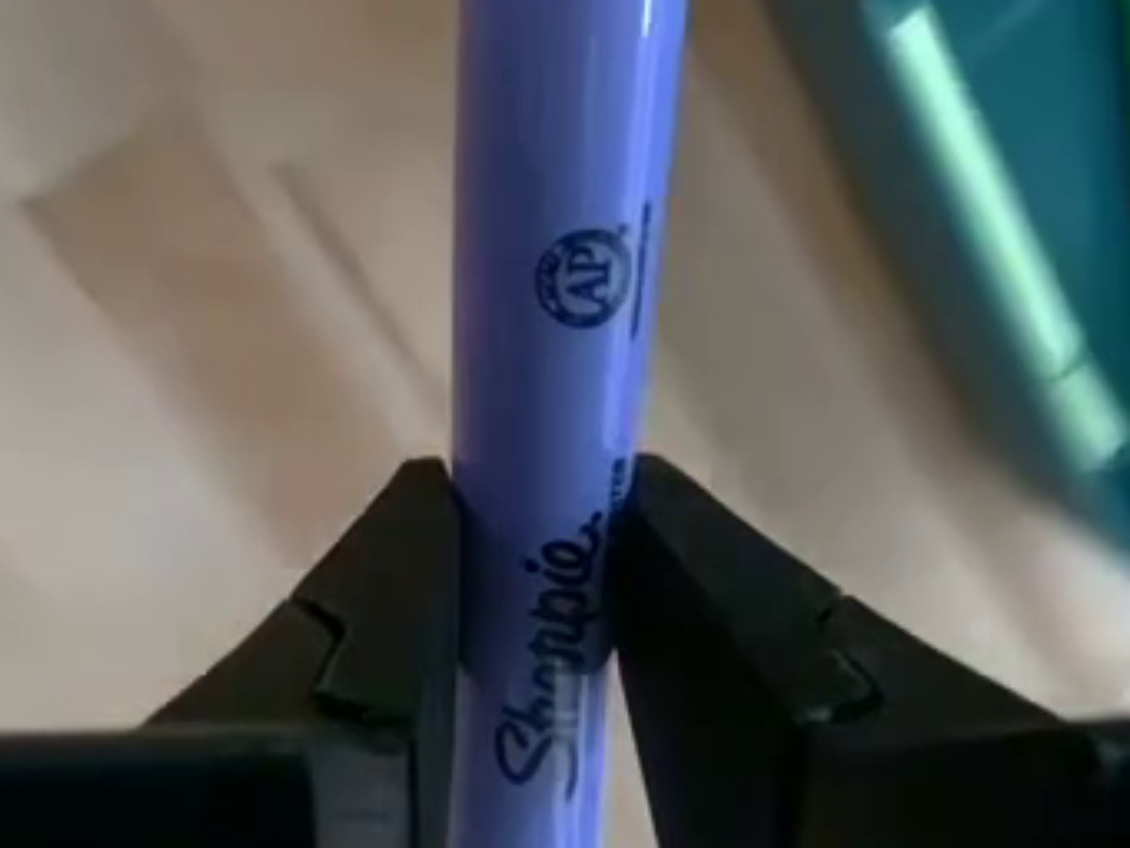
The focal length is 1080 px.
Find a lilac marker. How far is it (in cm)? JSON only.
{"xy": [569, 18], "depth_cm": 7.9}
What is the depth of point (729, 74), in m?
0.240
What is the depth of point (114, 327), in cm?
21.6
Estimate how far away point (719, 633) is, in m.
0.071
